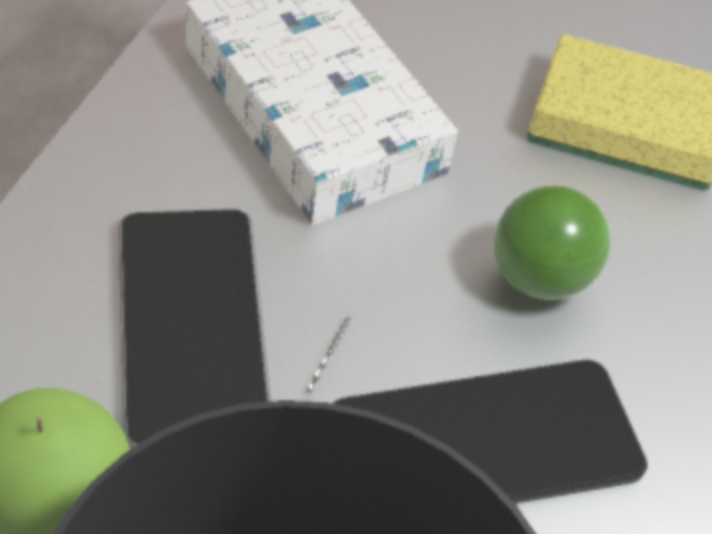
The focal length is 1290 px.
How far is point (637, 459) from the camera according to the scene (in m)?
0.647

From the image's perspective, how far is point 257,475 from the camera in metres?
0.555

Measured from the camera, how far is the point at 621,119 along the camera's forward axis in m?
0.766

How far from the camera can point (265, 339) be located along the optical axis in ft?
2.226

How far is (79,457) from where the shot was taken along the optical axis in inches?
21.55

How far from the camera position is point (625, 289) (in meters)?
0.725

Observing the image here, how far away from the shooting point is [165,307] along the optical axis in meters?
0.674

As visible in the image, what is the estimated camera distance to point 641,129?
2.502 ft
